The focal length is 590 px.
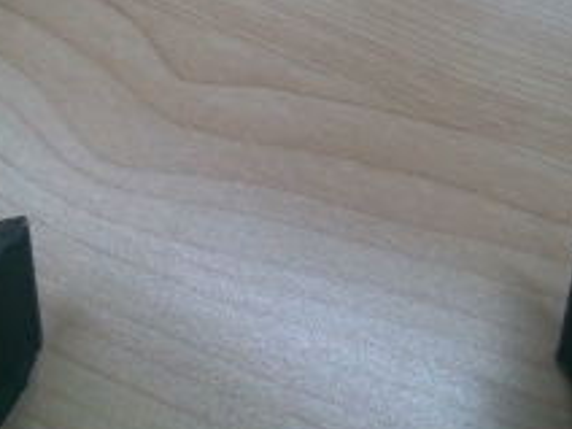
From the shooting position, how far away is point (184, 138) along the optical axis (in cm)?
11.5

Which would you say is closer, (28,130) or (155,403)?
(155,403)

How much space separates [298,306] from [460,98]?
57 millimetres

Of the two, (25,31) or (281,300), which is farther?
(25,31)

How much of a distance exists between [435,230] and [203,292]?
0.143ft

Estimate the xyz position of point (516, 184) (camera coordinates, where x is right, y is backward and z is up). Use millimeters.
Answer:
(44, -115, 6)

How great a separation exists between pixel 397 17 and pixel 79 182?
79 mm

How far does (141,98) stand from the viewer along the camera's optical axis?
12.0 cm

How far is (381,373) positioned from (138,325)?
41mm

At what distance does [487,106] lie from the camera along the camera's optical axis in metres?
0.123

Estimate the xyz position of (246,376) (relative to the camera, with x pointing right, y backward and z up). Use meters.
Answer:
(-0.006, -0.095, -0.026)

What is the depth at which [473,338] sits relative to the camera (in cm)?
10.0

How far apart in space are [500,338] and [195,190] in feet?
0.195

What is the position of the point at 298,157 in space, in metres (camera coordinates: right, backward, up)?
(0.002, -0.115, 0.011)

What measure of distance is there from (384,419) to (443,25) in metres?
0.086

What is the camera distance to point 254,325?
0.099 m

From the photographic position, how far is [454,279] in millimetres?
105

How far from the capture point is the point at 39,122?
115 millimetres

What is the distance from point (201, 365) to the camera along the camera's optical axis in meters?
0.095

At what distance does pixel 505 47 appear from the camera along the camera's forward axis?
13.1 centimetres
